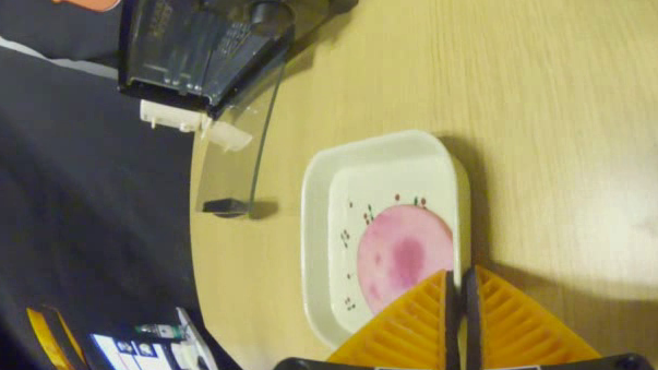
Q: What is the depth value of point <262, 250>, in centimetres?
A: Roughly 40.0 centimetres
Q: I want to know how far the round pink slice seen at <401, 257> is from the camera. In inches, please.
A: Roughly 7.0 inches
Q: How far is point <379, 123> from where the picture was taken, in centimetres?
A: Roughly 22.7 centimetres
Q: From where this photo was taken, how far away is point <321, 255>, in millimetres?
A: Roughly 243 millimetres
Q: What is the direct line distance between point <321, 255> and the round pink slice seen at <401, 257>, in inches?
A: Roughly 3.1 inches
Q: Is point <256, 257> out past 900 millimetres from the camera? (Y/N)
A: N
